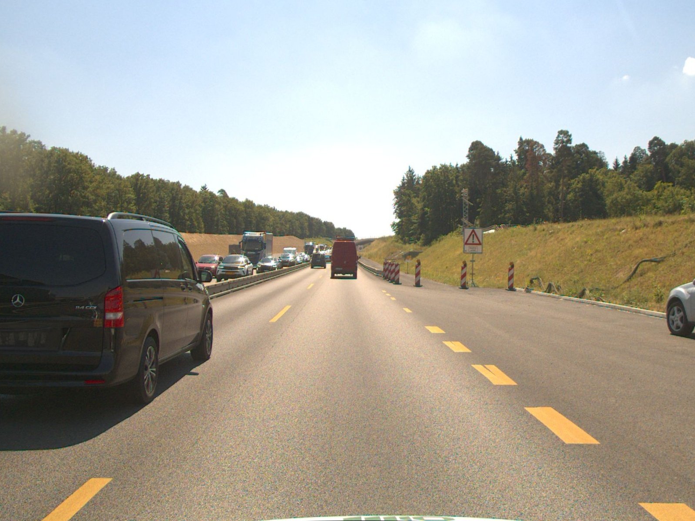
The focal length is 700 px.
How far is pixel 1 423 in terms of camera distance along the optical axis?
6.33 m

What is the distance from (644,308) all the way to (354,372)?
16.3m

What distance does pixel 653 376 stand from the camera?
9.43m

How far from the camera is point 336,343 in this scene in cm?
1294

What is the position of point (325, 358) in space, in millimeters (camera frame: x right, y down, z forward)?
(-340, 1455, 10877)

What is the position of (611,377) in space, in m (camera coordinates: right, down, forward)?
(3.53, 1.49, 9.32)

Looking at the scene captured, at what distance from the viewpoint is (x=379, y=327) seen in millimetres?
15776

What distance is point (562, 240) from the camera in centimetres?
4390

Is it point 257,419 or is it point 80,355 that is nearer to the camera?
point 80,355

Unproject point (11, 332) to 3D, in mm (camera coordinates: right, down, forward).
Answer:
(-2631, 539, 5544)

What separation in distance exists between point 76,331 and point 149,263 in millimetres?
1661

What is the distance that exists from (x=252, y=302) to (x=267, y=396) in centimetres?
1624

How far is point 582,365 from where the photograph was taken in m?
10.4

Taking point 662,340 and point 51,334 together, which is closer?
point 51,334

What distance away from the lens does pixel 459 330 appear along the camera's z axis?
15.4 m

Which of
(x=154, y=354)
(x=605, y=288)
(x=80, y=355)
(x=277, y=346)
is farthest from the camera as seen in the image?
(x=605, y=288)

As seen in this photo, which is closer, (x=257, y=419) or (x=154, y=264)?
(x=257, y=419)

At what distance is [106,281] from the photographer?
5.97 metres

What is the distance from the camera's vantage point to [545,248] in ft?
148

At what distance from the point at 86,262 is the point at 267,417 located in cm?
228

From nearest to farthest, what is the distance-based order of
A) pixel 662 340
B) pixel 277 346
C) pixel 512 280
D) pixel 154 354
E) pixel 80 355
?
pixel 80 355 < pixel 154 354 < pixel 277 346 < pixel 662 340 < pixel 512 280

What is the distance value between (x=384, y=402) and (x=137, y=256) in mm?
2919

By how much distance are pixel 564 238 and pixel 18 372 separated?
4194 cm
